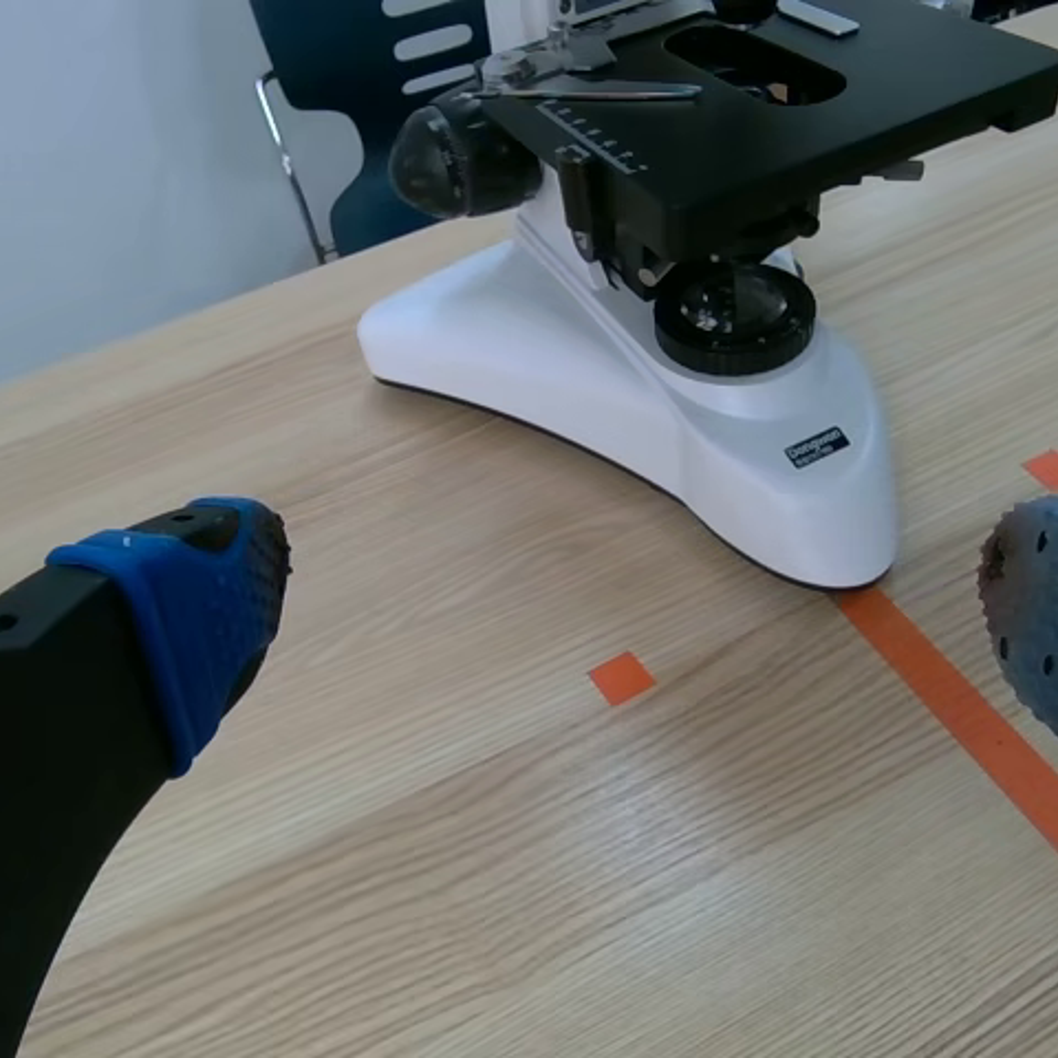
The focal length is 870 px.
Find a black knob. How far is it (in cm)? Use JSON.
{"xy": [455, 164], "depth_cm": 36.4}
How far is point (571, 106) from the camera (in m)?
0.272
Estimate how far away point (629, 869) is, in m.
0.290
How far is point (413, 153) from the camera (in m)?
0.367
